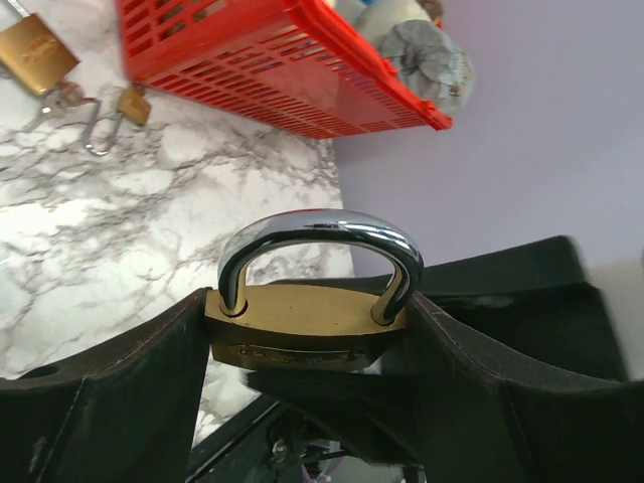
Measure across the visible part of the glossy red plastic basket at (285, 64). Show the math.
Real size: about 26.1 cm
Opposite edges: (127, 69), (393, 69)
Size in pixels = 393 - 127 = 266 px
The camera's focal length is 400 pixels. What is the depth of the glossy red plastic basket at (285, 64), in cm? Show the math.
Distance = focal length * real size / size in pixels = 400 * 26.1 / 266 = 39.2 cm
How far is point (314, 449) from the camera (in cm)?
60.8
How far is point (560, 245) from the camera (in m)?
0.151
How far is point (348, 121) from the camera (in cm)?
58.7
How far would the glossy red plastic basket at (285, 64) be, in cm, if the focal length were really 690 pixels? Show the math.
Distance = focal length * real size / size in pixels = 690 * 26.1 / 266 = 67.7 cm
